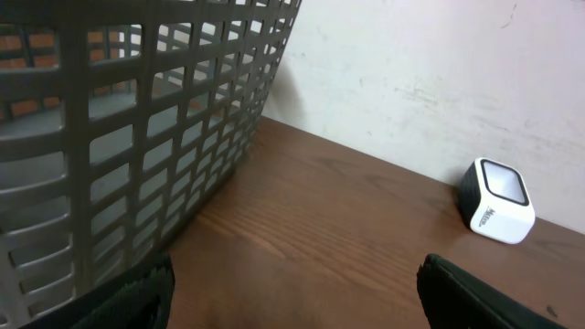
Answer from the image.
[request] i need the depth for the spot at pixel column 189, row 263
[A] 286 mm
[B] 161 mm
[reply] A
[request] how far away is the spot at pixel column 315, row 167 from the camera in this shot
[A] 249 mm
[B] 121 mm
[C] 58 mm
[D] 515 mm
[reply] D
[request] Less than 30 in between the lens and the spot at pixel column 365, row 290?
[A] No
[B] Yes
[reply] B
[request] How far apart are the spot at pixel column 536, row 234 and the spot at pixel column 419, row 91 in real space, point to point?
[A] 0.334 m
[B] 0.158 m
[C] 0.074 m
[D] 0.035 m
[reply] A
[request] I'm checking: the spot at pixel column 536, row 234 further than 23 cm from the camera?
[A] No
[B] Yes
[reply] B
